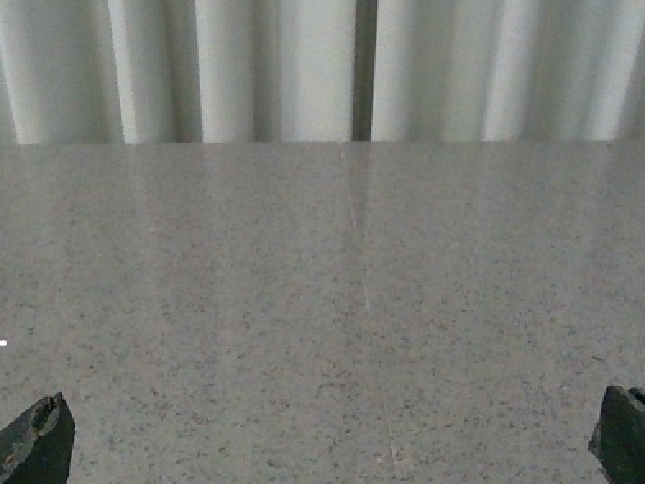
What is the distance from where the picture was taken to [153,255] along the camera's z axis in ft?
1.530

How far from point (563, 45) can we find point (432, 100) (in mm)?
139

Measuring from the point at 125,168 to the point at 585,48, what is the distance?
0.479 metres

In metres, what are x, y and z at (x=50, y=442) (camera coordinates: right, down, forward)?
(-0.038, 0.028, 0.087)

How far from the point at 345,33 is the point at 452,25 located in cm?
11.1

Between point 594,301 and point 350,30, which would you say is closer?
point 594,301

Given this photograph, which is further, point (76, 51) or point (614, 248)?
point (76, 51)

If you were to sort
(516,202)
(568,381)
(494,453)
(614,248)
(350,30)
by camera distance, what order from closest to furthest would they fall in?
(494,453) → (568,381) → (614,248) → (516,202) → (350,30)

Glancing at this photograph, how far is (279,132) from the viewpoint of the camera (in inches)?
28.46

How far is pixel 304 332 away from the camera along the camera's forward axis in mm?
391

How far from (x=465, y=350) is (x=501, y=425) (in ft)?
0.202

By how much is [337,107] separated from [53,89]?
29.9 centimetres

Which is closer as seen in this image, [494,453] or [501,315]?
[494,453]

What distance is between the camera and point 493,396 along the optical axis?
1.145 feet

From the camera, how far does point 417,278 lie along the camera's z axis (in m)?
0.452

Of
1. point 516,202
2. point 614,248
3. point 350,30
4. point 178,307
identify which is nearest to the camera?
point 178,307

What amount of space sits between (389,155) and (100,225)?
0.289 m

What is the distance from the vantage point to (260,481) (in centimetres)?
29.0

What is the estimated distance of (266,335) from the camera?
1.273 feet

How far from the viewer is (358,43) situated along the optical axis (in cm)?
68.8

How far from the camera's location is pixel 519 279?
45.4 cm

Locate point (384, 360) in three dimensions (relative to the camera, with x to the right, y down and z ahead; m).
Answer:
(0.035, 0.067, 0.372)

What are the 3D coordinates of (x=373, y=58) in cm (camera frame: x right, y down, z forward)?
(5.2, -19.2, 70.0)
